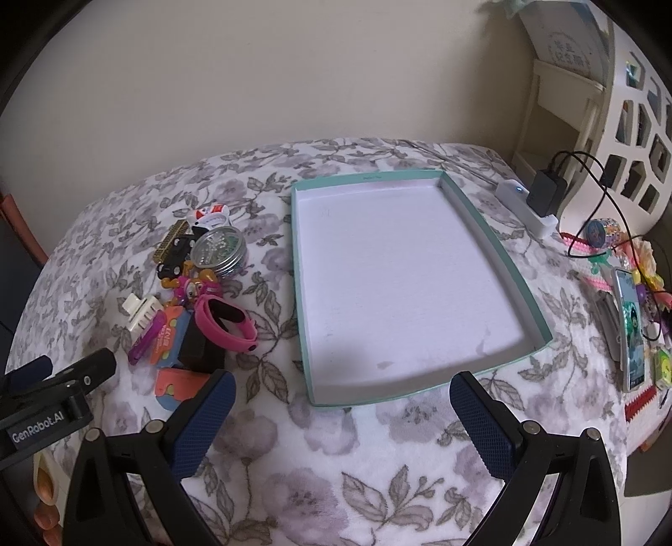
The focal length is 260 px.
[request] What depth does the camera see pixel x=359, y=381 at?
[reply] That's 20.7 centimetres.
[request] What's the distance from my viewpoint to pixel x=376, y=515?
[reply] It's about 14.3 centimetres away.
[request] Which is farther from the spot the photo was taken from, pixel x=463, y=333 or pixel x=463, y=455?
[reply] Pixel x=463, y=333 is deeper.
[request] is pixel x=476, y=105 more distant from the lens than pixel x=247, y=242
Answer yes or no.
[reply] yes
